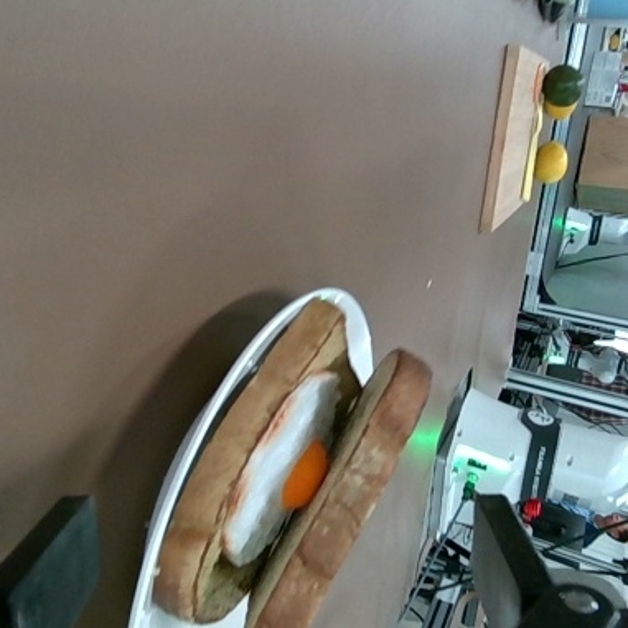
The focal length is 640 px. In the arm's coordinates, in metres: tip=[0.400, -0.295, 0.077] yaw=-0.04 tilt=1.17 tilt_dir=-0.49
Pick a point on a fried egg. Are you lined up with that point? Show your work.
Fried egg: pixel (282, 473)
Spot straight below the gripper: (43, 415)
Error right in the picture ≈ 0.069 m
Error up in the picture ≈ -0.072 m
Picture right, in the arm's axes = (cos(yaw), sin(yaw)) = (cos(-0.04), sin(-0.04)) = (0.999, -0.040)
Picture up, in the arm's axes = (-sin(yaw), cos(yaw)) = (0.040, 0.999)
Move = error right · picture right + error up · picture up = 0.069 · (0.999, -0.040) + (-0.072) · (0.040, 0.999) = (0.066, -0.075) m
Goal = tip + move = (0.400, -0.295) + (0.066, -0.075) = (0.466, -0.370) m
Length of the move = √(0.066² + (-0.075)²) = 0.100 m
Lined up (within 0.02 m)? 0.100 ≥ 0.02, so no
